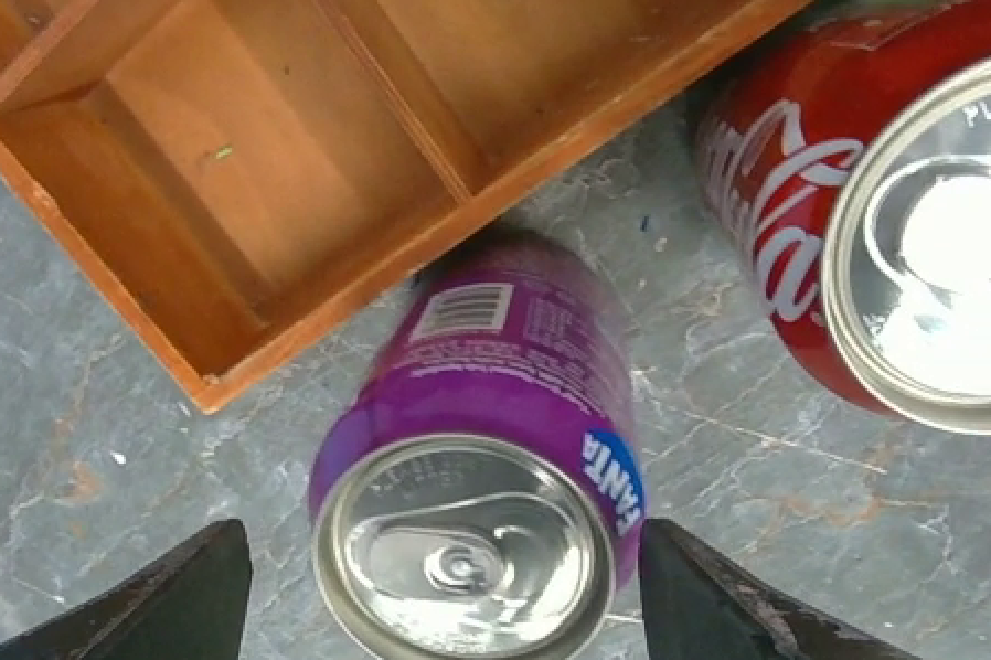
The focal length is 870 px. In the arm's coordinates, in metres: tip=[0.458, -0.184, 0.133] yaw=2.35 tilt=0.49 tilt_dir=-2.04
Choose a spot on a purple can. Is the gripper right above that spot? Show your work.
Purple can: at (473, 530)
Where the gripper would land: (439, 528)
Error right in the picture ≈ 0.006 m
Error up in the picture ≈ 0.000 m
Picture right, in the arm's axes = (cos(yaw), sin(yaw)) = (cos(2.35), sin(2.35)) = (-0.703, 0.711)
Picture up, in the arm's axes = (-sin(yaw), cos(yaw)) = (-0.711, -0.703)
Move = error right × picture right + error up × picture up = 0.006 × (-0.703, 0.711) + 0.000 × (-0.711, -0.703) = (-0.004, 0.004) m
Target = tip + move = (0.458, -0.184) + (-0.004, 0.004) = (0.454, -0.180) m
Length of the move = √((-0.004)² + 0.004²) = 0.006 m
Lined up (within 0.02 m)? 0.006 < 0.02, so yes
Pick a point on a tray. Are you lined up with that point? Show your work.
Tray: at (285, 89)
Where the gripper would land: (439, 528)
Error right in the picture ≈ -0.059 m
Error up in the picture ≈ 0.065 m
Picture right, in the arm's axes = (cos(yaw), sin(yaw)) = (cos(2.35), sin(2.35)) = (-0.703, 0.711)
Picture up, in the arm's axes = (-sin(yaw), cos(yaw)) = (-0.711, -0.703)
Move = error right × picture right + error up × picture up = -0.059 × (-0.703, 0.711) + 0.065 × (-0.711, -0.703) = (-0.005, -0.088) m
Target = tip + move = (0.458, -0.184) + (-0.005, -0.088) = (0.453, -0.272) m
Length of the move = √((-0.005)² + (-0.088)²) = 0.088 m
Lined up (within 0.02 m)? 0.088 ≥ 0.02, so no
